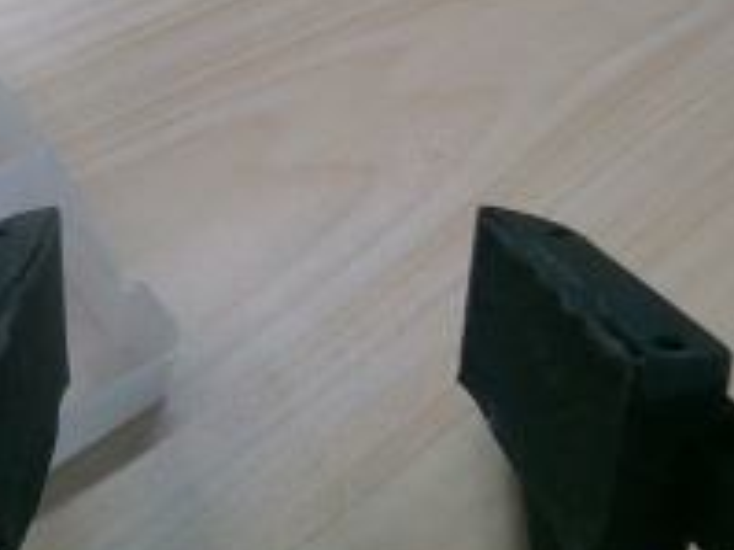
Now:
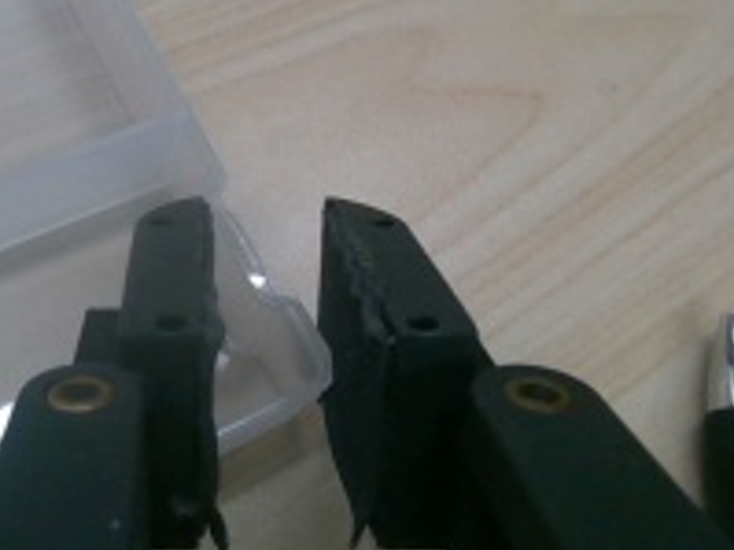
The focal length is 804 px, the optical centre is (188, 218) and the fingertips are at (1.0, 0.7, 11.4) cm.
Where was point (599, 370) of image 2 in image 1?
[427, 410]
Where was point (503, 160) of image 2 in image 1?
[339, 228]
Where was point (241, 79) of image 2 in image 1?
[104, 172]
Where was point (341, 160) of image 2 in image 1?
[192, 239]
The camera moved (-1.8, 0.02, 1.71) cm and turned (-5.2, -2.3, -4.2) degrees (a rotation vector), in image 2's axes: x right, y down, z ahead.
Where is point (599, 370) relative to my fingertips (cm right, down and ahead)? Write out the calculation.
Same point in image 1: (427, 410)
Lens distortion: small
Corrected for the turn = (427, 410) rotated by (5.2, 2.3, 4.2) degrees = (446, 354)
Disparity in x = 446 - 599 = -153 px
Pixels from centre = 446 - 188 = 258 px
Depth = (focal length * move right - pixels from centre * move ahead) / disparity = (804 * (-1.8) - 258 * 1.71) / (-153) = (-1447.2 - 441.18) / (-153) = -1888.38 / (-153) = 12.3 cm
Right of the camera = (x - centre x) * depth / focal length = (599 - 188) * 12.3 / 804 = 6.3 cm
Down from the camera = (y - centre y) * depth / focal length = (370 - 218) * 12.3 / 804 = 2.3 cm
From the fingertips = (right, down, depth) - fingertips = (6.3, 2.3, 12.3) - (1.0, 0.7, 11.4) = (5.3, 1.6, 0.9) cm
Is that point where the fingertips would close? no
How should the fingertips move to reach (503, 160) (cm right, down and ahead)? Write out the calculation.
Same point in image 1: (339, 228)
Lens distortion: small
Corrected for the turn = (339, 228) rotated by (5.2, 2.3, 4.2) degrees = (375, 167)
Disparity in x = 375 - 503 = -128 px
Pixels from centre = 375 - 188 = 187 px
Depth = (focal length * move right - pixels from centre * move ahead) / disparity = (804 * (-1.8) - 187 * 1.71) / (-128) = (-1447.2 - 319.77) / (-128) = -1766.97 / (-128) = 13.8 cm
Right of the camera = (x - centre x) * depth / focal length = (503 - 188) * 13.8 / 804 = 5.4 cm
Down from the camera = (y - centre y) * depth / focal length = (160 - 218) * 13.8 / 804 = -1.0 cm
From the fingertips = (right, down, depth) - fingertips = (5.4, -1.0, 13.8) - (1.0, 0.7, 11.4) = (4.4, -1.7, 2.4) cm
Is that point where the fingertips would close? no
